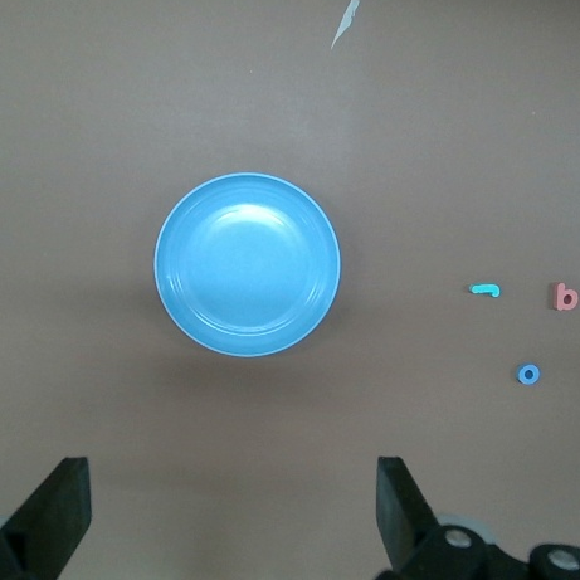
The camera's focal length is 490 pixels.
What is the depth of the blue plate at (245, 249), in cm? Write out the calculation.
True size ~ 19.7 cm
Edges: (155, 264), (340, 264)
Apparent size = 340 - 155 = 185 px
Depth = focal length * true size / apparent size = 490 * 19.7 / 185 = 52.2 cm
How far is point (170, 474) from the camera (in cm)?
58.2
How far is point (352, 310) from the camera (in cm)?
55.7
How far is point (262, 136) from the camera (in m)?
0.521
